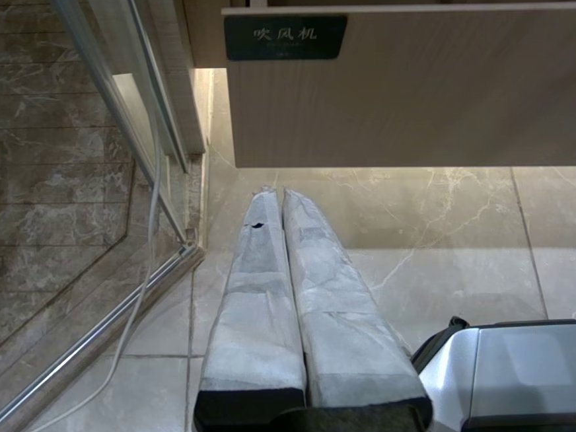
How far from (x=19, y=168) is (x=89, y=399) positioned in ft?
1.29

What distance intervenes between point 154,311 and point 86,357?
0.11m

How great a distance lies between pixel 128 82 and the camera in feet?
1.18

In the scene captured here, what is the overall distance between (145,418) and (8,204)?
40.1cm

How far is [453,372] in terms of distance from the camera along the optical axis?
17.23 inches

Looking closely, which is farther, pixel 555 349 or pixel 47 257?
pixel 47 257

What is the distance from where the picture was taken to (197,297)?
0.64 metres

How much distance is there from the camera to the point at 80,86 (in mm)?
737

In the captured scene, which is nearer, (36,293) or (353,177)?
(36,293)

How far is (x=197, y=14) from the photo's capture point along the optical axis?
1.631 feet

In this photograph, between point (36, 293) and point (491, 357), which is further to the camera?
point (36, 293)

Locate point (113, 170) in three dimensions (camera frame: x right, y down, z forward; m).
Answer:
(-0.297, -0.076, 0.689)

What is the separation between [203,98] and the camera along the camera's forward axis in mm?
651

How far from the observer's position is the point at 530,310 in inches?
26.75

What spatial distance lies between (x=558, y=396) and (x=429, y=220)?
330mm

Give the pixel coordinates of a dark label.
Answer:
(285, 37)

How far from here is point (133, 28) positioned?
1.275 ft

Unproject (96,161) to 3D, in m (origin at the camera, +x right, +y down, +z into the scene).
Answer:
(-0.328, -0.092, 0.689)
